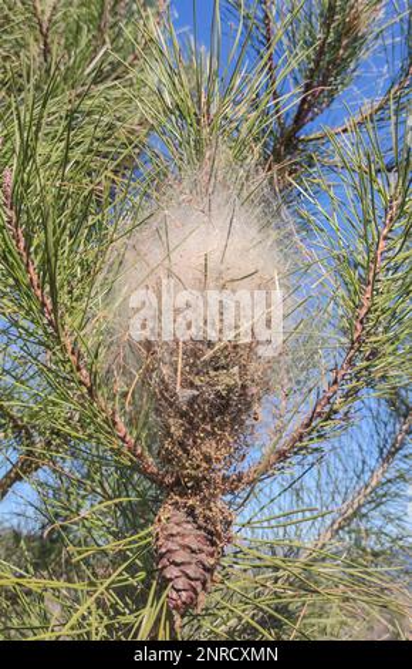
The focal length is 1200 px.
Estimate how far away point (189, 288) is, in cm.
82.3
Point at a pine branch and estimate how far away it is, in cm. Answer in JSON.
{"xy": [338, 372], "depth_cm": 87.4}
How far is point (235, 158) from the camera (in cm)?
89.4
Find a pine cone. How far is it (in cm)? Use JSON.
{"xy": [185, 557], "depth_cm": 83.2}
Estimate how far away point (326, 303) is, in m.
0.912
